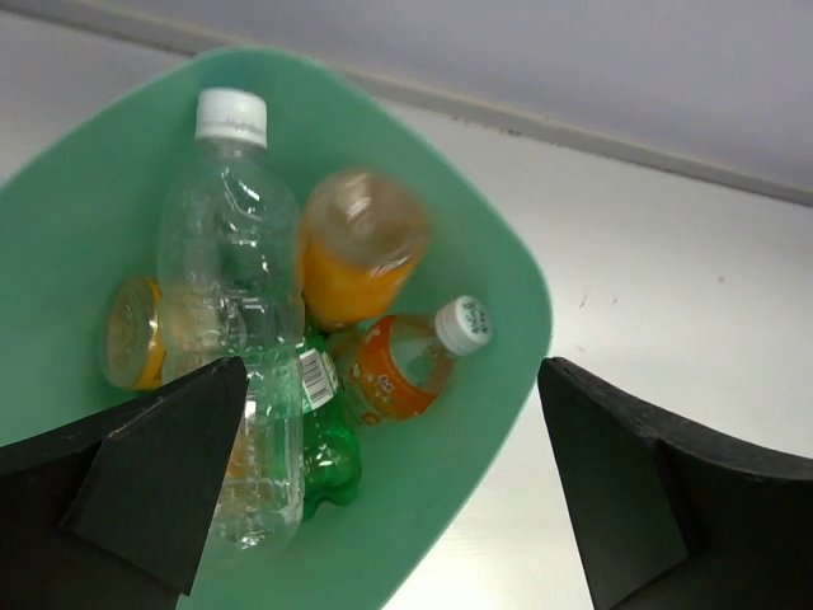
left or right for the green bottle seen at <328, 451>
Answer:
left
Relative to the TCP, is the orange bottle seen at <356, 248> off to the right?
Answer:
No
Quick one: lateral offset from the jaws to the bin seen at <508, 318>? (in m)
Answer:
right: 0.056
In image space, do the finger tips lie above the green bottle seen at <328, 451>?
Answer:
Yes
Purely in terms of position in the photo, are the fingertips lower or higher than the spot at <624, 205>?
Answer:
Lower
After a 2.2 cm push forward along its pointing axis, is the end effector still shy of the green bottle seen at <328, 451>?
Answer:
Yes
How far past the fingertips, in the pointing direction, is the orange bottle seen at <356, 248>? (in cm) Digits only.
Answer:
10.5
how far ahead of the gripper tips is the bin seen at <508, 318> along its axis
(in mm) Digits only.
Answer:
73
